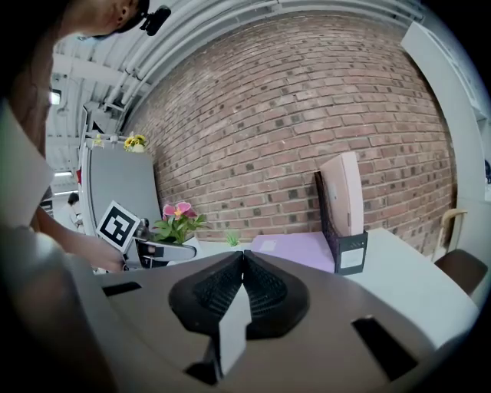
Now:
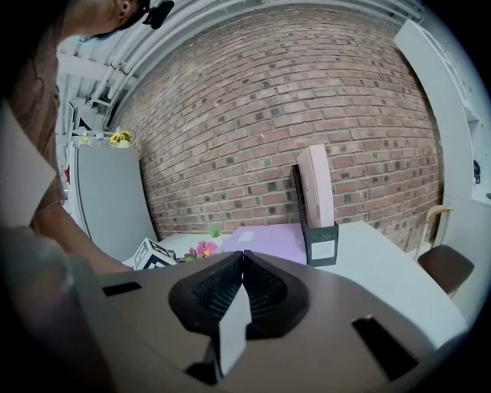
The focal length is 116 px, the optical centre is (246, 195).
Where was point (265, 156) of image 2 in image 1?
[286, 163]
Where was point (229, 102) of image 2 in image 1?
[247, 108]
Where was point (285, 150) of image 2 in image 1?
[306, 157]
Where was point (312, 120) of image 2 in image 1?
[332, 126]
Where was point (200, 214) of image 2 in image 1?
[216, 221]
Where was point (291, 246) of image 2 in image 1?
[317, 255]
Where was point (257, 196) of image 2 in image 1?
[277, 203]
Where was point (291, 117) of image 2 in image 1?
[311, 124]
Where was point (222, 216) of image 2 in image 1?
[239, 223]
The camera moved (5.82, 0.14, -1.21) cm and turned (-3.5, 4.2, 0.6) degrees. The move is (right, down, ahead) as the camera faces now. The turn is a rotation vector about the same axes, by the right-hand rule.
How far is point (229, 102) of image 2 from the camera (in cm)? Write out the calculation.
In image 1: (247, 108)
Lens distortion: too large to triangulate
Estimated depth ≈ 53.0 cm
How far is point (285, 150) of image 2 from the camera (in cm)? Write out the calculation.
In image 1: (306, 157)
Lens distortion: too large to triangulate
Estimated depth ≈ 50.3 cm
